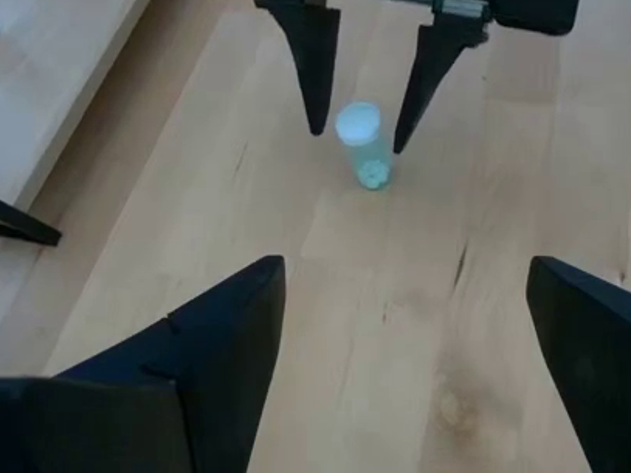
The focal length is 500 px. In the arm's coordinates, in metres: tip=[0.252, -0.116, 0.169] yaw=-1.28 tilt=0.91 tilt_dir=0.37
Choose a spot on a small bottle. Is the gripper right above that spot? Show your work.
Small bottle: at (360, 118)
Going straight down, the gripper lands at: (419, 415)
Gap right in the image ~ -0.023 m
Gap up in the image ~ 0.147 m
Image right, in the arm's axes = (cos(yaw), sin(yaw)) = (cos(-1.28), sin(-1.28)) = (0.287, -0.958)
Image up, in the arm's axes = (-sin(yaw), cos(yaw)) = (0.958, 0.287)
Move = gap right * image right + gap up * image up = -0.023 * (0.287, -0.958) + 0.147 * (0.958, 0.287) = (0.134, 0.064) m
Goal = tip + move = (0.252, -0.116) + (0.134, 0.064) = (0.386, -0.052) m
Length of the move = sqrt(0.134**2 + 0.064**2) = 0.148 m
Lined up (within 0.02 m)? 0.148 >= 0.02, so no
